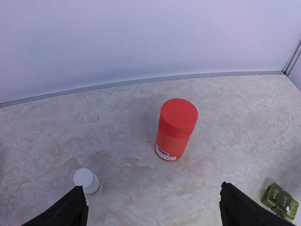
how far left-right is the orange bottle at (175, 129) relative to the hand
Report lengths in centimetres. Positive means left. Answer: -3.0
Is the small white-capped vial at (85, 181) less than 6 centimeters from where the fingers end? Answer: no
